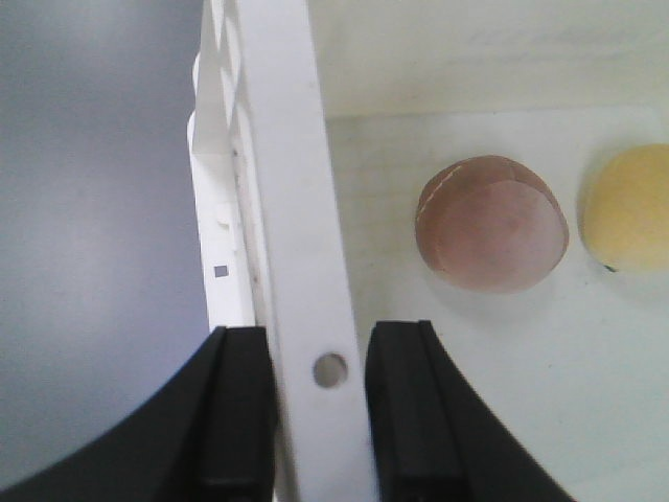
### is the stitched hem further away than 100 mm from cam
not in this picture

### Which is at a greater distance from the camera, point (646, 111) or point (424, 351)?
point (646, 111)

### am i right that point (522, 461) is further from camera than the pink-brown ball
no

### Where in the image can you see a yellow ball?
(629, 205)

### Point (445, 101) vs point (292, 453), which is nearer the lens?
point (292, 453)

